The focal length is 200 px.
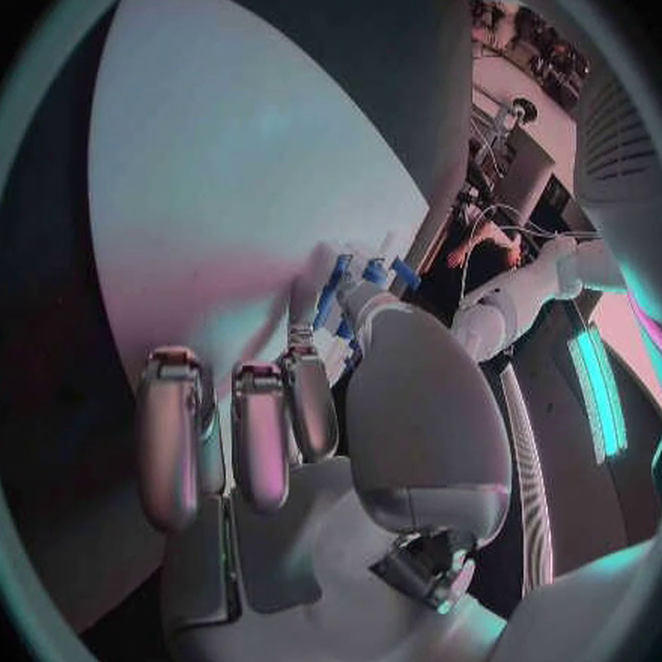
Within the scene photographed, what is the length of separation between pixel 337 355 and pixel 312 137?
268 mm

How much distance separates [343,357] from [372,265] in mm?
228

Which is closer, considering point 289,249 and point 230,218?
point 230,218

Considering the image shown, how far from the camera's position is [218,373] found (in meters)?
0.105

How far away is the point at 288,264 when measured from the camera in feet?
0.349

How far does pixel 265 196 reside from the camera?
72 millimetres

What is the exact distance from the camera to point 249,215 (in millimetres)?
71

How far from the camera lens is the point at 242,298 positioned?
0.092m

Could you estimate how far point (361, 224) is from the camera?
0.484 feet

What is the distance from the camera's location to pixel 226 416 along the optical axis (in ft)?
0.434

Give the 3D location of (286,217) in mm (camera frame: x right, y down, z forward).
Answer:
(-20, -42, 87)

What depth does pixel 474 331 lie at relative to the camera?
304 millimetres

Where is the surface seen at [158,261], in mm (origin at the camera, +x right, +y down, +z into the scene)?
(-56, -19, 51)

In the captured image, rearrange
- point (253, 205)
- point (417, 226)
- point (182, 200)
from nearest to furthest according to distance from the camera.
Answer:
point (182, 200)
point (253, 205)
point (417, 226)

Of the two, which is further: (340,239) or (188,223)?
(340,239)

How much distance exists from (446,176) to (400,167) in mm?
232

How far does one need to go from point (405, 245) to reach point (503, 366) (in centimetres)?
339.1

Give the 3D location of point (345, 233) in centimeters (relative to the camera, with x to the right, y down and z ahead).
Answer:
(1.0, -5.4, 13.5)

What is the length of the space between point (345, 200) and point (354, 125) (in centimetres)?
3.7

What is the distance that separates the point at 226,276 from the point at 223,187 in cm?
3.0

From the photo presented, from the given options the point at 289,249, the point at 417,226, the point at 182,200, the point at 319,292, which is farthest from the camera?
the point at 417,226

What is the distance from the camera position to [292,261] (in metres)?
0.108

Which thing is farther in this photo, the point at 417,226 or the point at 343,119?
the point at 417,226
